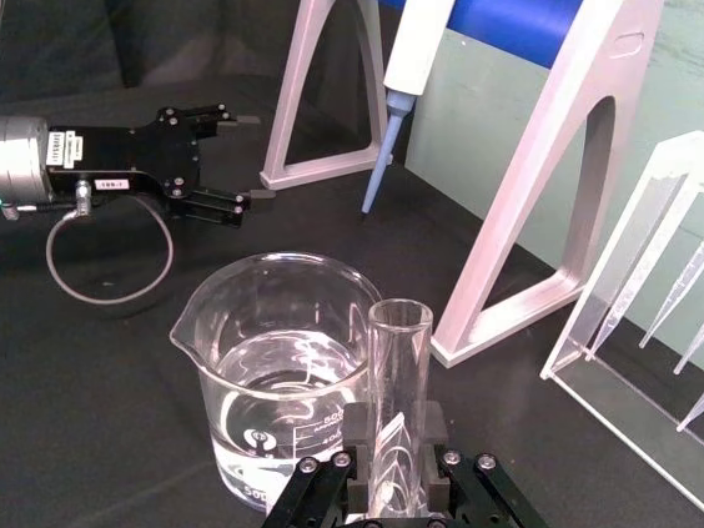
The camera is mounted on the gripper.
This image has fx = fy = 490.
Estimate depth: the tube near column 400, row 360. I need it in centimeters. Format: JSON Answer: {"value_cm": 13.4}
For the point at column 51, row 66 and the point at column 411, row 358, which is farther from the camera? Format: JSON Answer: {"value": "point at column 51, row 66"}
The point at column 699, row 186 — depth, in centimeters? Format: JSON Answer: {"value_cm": 24.7}
how far is the point at column 699, row 186 from the point at column 287, row 104 in real life
I need it in centimeters. Format: JSON Answer: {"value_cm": 36.1}
What's the distance to the point at column 287, row 104 from the camera position, in centimeters? Format: JSON Answer: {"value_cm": 48.7}
Which one is more in the foreground, the point at column 348, row 76 or the point at column 588, row 189? Format: JSON Answer: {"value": "point at column 588, row 189"}
